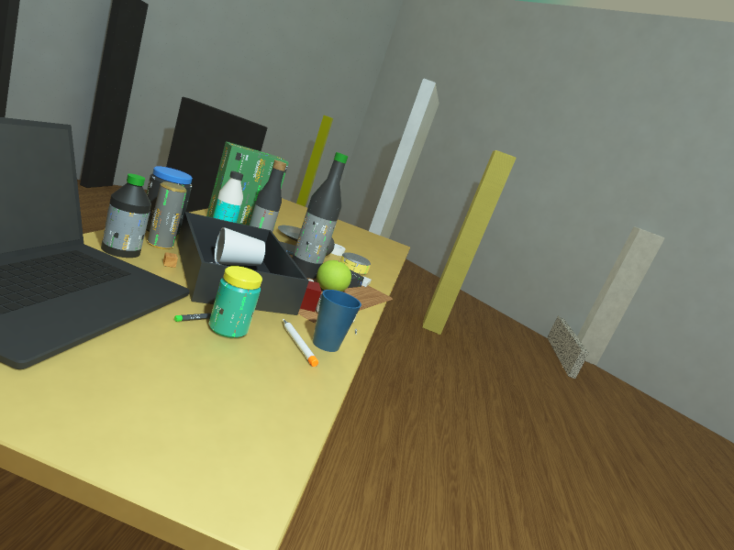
<question>Find the distance between the pencil @ x=192, y=317 and the camera.</question>
<answer>77.6 cm.</answer>
<question>How far off is the bottle @ x=127, y=219 from whoever took this picture?</question>
<answer>89.3 cm.</answer>
<question>In the actual world, the laptop @ x=53, y=257 is how far from the pencil @ x=192, y=317?</question>
<answer>25.5 cm.</answer>
<question>Tell me how far into the scene the cup @ x=334, y=319 sits, measured from the camera.</question>
<answer>81.7 cm.</answer>
<question>Check if pixel x=149, y=186 is closer to camera than the laptop @ x=53, y=257. Yes or no?</question>
<answer>No.</answer>
<question>Of pixel x=260, y=330 and pixel x=325, y=281, which sits deeper in the scene?</question>
<answer>Pixel x=325, y=281.</answer>
<question>Depth to pixel x=104, y=258, please.</question>
<answer>85.5 cm.</answer>
<question>From where this photo was taken, how far away is pixel x=68, y=223?</question>
<answer>84.9 cm.</answer>
